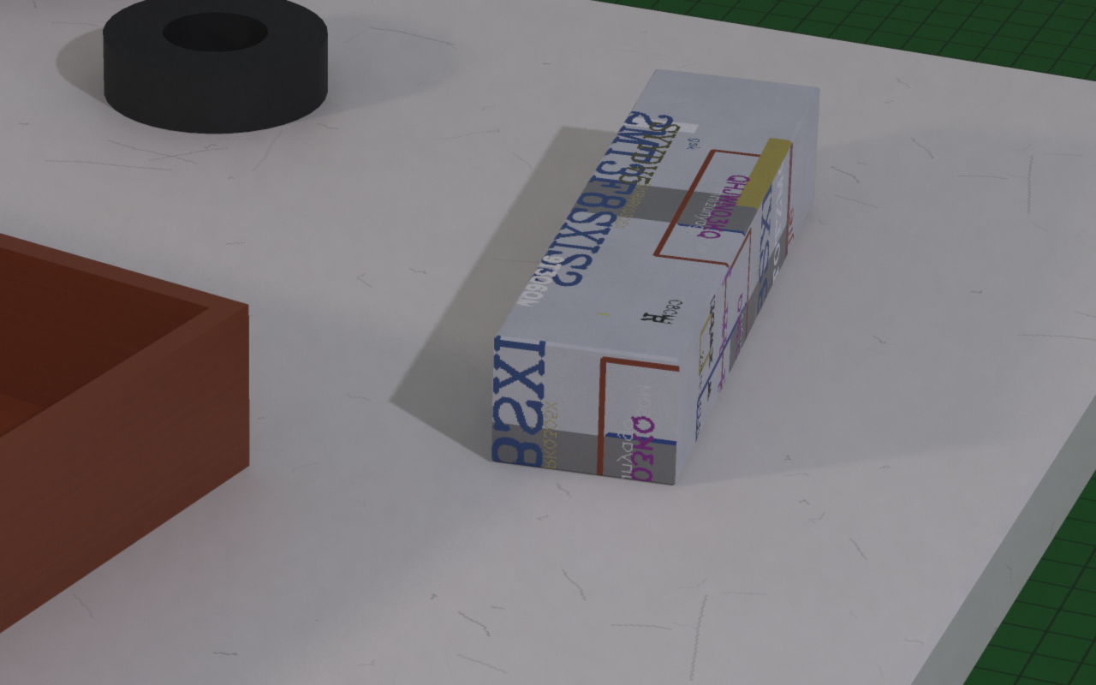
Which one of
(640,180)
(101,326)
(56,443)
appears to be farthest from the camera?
(640,180)

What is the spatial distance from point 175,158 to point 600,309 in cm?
21.7

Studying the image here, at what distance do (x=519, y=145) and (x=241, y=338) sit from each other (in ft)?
0.751

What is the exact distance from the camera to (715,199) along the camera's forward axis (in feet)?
4.258

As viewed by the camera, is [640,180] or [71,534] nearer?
[71,534]

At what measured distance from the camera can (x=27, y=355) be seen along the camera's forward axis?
1.246m

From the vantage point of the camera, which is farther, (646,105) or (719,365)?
(646,105)

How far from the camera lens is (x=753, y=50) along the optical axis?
1492mm

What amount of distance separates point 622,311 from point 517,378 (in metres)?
0.034

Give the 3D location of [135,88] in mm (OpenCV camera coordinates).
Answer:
(-123, -76, 1425)

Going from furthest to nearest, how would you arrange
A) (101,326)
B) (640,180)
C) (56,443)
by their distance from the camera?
(640,180) > (101,326) > (56,443)

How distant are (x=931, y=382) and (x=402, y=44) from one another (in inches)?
10.87

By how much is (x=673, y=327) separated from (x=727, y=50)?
282 mm

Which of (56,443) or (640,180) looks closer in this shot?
(56,443)

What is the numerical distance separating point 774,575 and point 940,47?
7.636 feet

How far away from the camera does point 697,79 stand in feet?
4.511

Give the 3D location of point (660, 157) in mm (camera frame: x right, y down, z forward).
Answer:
(31, -51, 1323)

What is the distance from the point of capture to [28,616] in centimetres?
115.4

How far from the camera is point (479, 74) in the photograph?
4.820ft

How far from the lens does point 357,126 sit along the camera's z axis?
1.431 metres

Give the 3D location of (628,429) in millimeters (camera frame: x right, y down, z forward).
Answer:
(20, 22, 1219)

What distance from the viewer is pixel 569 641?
114.9 cm

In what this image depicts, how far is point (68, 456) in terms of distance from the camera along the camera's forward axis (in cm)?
115.4
